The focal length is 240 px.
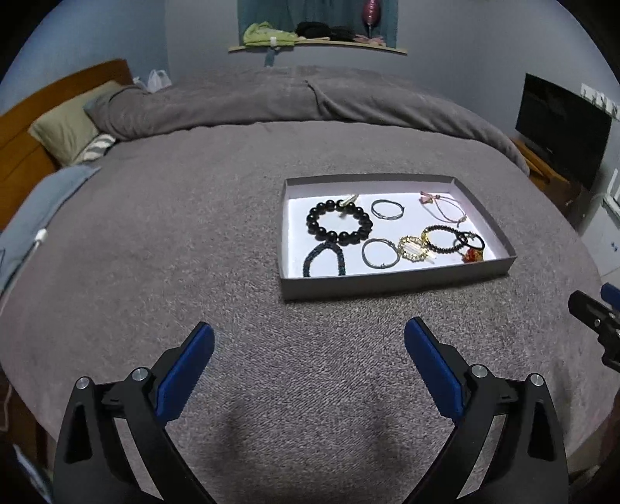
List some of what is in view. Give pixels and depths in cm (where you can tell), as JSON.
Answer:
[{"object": "bed cover", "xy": [194, 233], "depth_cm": 32.1}, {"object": "shelf", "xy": [329, 43]}, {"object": "shallow grey tray", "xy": [391, 285], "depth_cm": 22.8}, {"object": "black bead bracelet", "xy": [339, 221]}, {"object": "pink cord bracelet", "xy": [446, 207]}, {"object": "rolled duvet", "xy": [271, 101], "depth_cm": 65.5}]

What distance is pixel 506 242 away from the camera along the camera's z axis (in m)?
0.24

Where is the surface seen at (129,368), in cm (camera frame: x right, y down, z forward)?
(-18.5, 11.6, 17.3)

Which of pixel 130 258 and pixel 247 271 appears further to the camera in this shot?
pixel 130 258

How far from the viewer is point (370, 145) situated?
51.9 cm

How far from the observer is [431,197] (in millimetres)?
346

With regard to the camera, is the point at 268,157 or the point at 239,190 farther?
the point at 268,157

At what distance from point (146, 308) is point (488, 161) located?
820 millimetres

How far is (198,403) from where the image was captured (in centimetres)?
16.1

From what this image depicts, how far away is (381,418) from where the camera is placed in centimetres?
15.6

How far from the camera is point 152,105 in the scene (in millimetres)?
745

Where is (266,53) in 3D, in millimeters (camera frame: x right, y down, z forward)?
(-389, -1827, 1547)

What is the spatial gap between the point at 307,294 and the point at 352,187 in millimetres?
203

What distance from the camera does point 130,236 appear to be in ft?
1.06

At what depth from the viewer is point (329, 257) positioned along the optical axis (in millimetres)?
277

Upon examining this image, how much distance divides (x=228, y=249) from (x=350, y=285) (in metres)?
0.16

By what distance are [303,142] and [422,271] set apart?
1.460 ft

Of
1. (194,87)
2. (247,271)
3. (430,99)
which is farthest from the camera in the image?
(194,87)
